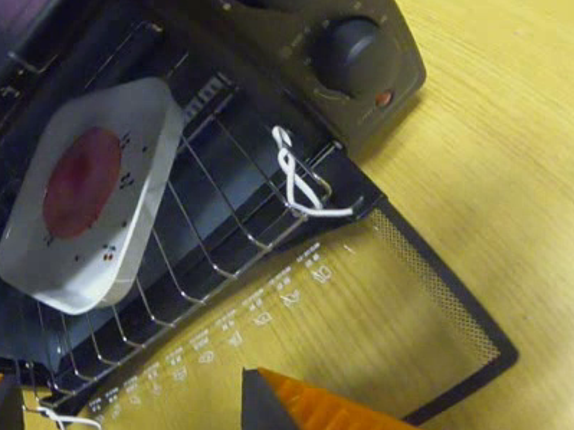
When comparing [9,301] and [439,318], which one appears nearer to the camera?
[439,318]

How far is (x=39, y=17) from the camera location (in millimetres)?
117

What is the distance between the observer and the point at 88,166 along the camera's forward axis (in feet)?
0.889

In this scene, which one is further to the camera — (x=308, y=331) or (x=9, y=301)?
(x=9, y=301)

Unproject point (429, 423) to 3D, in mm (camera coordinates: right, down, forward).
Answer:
(79, 114, 204)

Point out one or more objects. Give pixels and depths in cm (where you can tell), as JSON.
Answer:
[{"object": "white square plate", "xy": [94, 193], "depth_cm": 25.9}, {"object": "black toaster oven", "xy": [5, 42], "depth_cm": 12.4}, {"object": "pulled-out wire rack", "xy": [235, 206]}]

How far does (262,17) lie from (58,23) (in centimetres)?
7.2

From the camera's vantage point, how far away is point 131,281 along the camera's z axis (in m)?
0.235

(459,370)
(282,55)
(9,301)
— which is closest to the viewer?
(282,55)

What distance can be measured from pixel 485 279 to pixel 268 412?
142 millimetres

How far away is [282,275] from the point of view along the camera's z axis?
10.73 inches

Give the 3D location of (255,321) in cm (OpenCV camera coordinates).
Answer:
(-1.6, 7.1, 27.0)

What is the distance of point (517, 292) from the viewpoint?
0.685 feet

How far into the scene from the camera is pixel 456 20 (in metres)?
0.270

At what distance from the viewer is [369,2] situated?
0.174 meters

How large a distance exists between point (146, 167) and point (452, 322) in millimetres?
184

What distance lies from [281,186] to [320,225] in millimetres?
28

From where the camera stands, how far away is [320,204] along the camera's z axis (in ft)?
0.699
